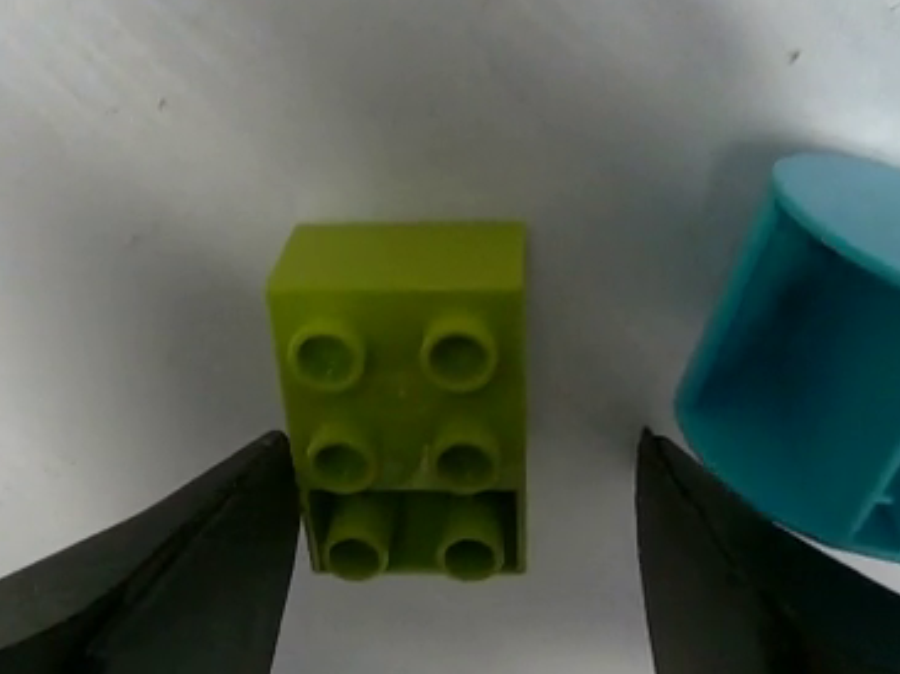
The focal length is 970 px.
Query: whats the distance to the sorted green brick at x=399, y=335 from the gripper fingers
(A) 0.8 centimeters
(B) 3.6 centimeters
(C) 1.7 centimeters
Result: B
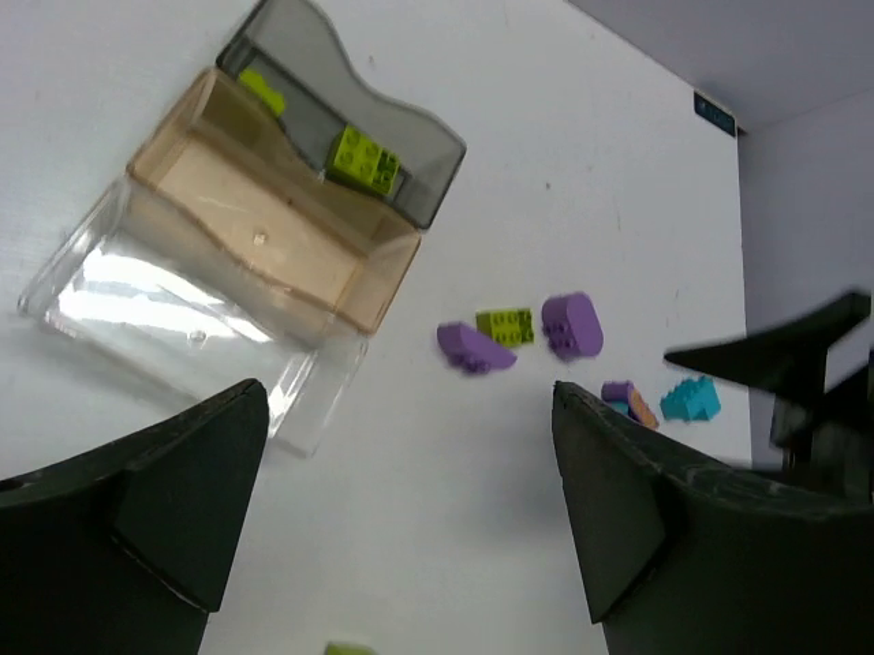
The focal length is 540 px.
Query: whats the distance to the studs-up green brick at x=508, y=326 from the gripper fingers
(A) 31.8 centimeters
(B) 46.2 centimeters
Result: A
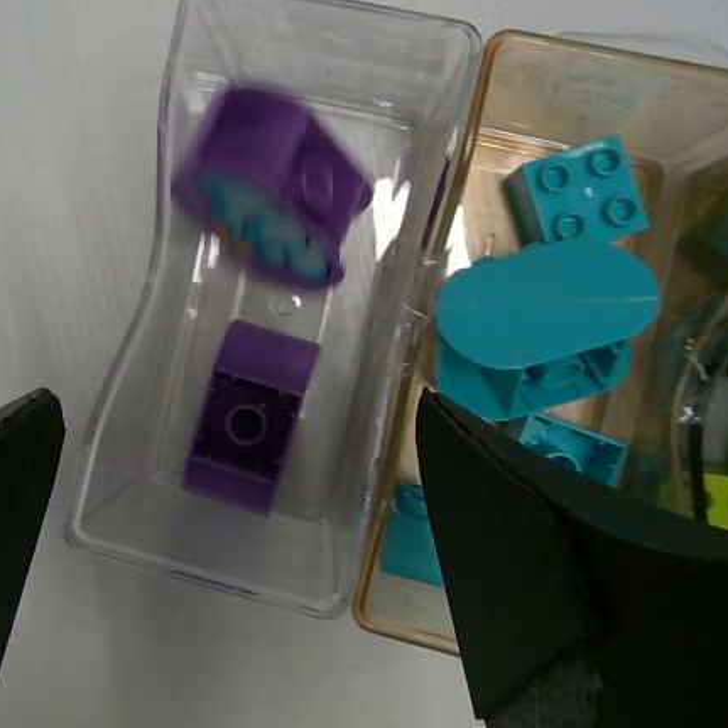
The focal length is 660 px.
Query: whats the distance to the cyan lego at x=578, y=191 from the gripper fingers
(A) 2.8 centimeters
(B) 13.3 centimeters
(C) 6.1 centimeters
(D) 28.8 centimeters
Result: B
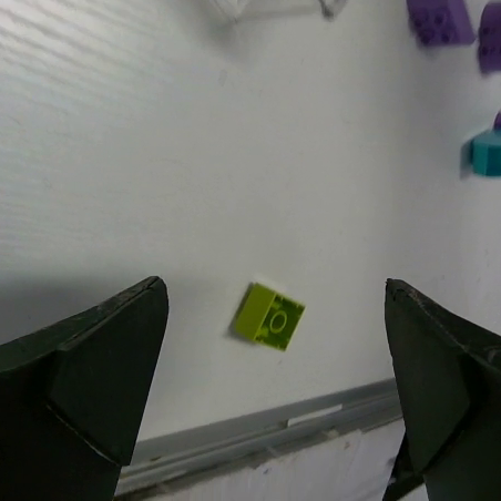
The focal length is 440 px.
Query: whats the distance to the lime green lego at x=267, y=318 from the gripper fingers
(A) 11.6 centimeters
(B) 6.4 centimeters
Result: A
